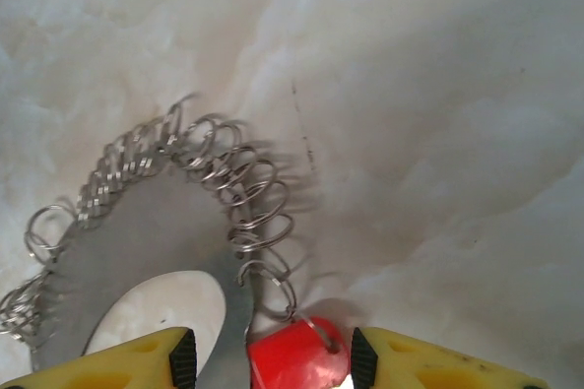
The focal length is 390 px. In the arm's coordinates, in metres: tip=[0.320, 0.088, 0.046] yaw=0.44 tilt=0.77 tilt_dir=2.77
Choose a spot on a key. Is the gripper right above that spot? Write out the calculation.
Key: at (292, 363)
Going straight down, the gripper lands at: (332, 320)
Offset right in the image ≈ -0.012 m
Offset up in the image ≈ -0.014 m
Image right, in the arm's axes = (cos(yaw), sin(yaw)) = (cos(0.44), sin(0.44)) = (0.905, 0.426)
Image up, in the arm's axes = (-sin(yaw), cos(yaw)) = (-0.426, 0.905)
Move = offset right × image right + offset up × image up = -0.012 × (0.905, 0.426) + (-0.014) × (-0.426, 0.905) = (-0.005, -0.018) m
Target = tip + move = (0.320, 0.088) + (-0.005, -0.018) = (0.315, 0.070) m
Length of the move = √((-0.005)² + (-0.018)²) = 0.019 m
Lined up (within 0.02 m)? 0.019 < 0.02, so yes
